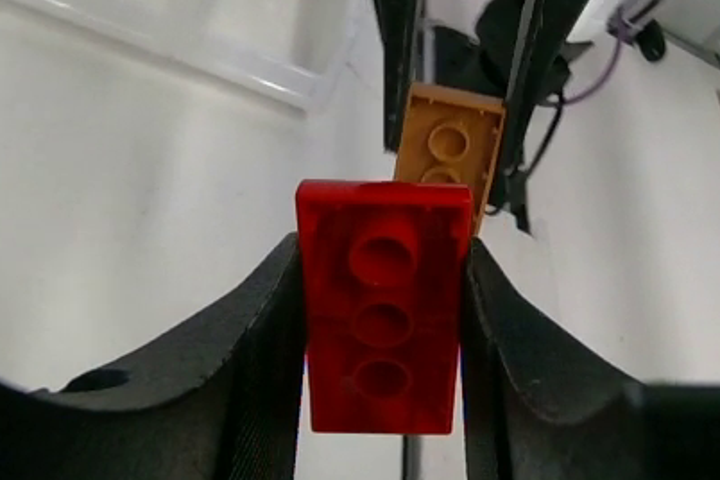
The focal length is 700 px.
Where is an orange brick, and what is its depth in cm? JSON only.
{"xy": [450, 135], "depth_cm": 21.8}
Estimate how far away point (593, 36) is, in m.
0.554
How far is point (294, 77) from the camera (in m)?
0.529
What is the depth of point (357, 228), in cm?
12.9
